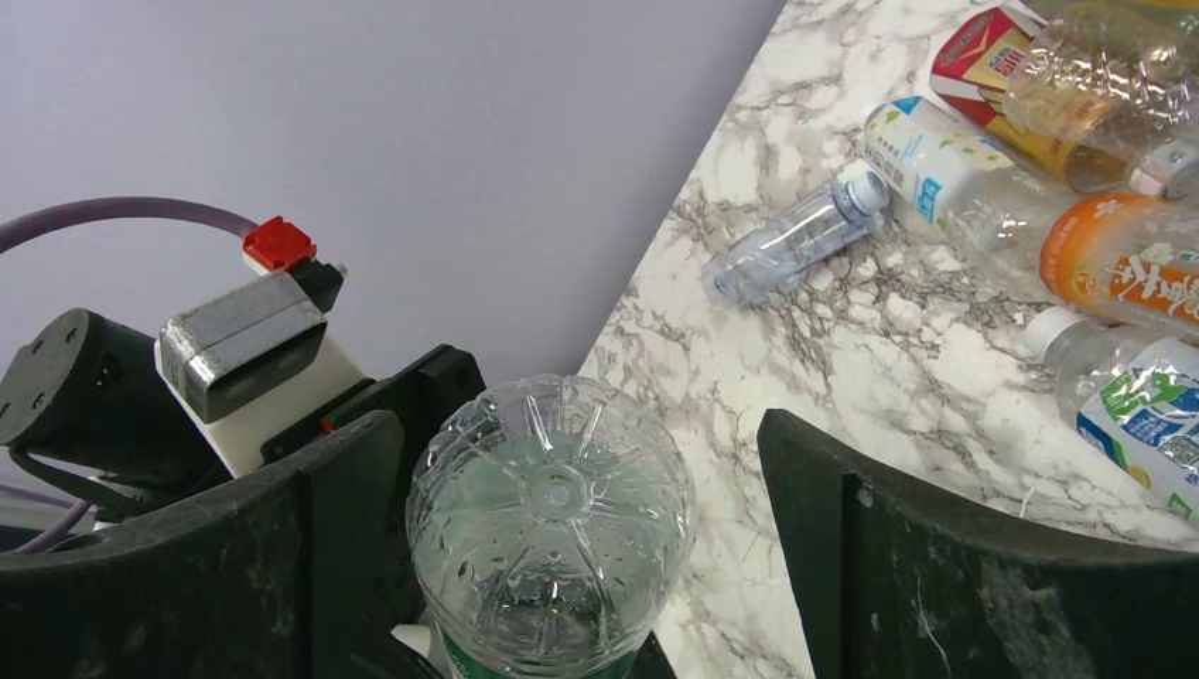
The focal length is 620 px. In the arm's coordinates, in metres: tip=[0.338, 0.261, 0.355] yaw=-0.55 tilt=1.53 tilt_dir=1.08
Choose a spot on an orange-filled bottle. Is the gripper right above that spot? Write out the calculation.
Orange-filled bottle: at (1121, 244)
Spot straight below the gripper: (576, 419)
Offset right in the image ≈ 0.095 m
Offset up in the image ≈ 0.142 m
Image right, in the arm's axes = (cos(yaw), sin(yaw)) = (cos(-0.55), sin(-0.55)) = (0.853, -0.523)
Image up, in the arm's axes = (-sin(yaw), cos(yaw)) = (0.523, 0.853)
Move = offset right × image right + offset up × image up = 0.095 × (0.853, -0.523) + 0.142 × (0.523, 0.853) = (0.155, 0.071) m
New position = tip + move = (0.338, 0.261) + (0.155, 0.071) = (0.493, 0.332) m
Length of the move = √(0.155² + 0.071²) = 0.170 m
Lined up (within 0.02 m)? 0.170 ≥ 0.02, so no
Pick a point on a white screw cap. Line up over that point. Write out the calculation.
White screw cap: at (1055, 318)
Spot straight below the gripper: (576, 419)
Offset right in the image ≈ 0.050 m
Offset up in the image ≈ 0.134 m
Image right, in the arm's axes = (cos(yaw), sin(yaw)) = (cos(-0.55), sin(-0.55)) = (0.853, -0.523)
Image up, in the arm's axes = (-sin(yaw), cos(yaw)) = (0.523, 0.853)
Move = offset right × image right + offset up × image up = 0.050 × (0.853, -0.523) + 0.134 × (0.523, 0.853) = (0.113, 0.088) m
New position = tip + move = (0.338, 0.261) + (0.113, 0.088) = (0.451, 0.349) m
Length of the move = √(0.113² + 0.088²) = 0.143 m
Lined up already (within 0.02 m)? 0.143 ≥ 0.02, so no
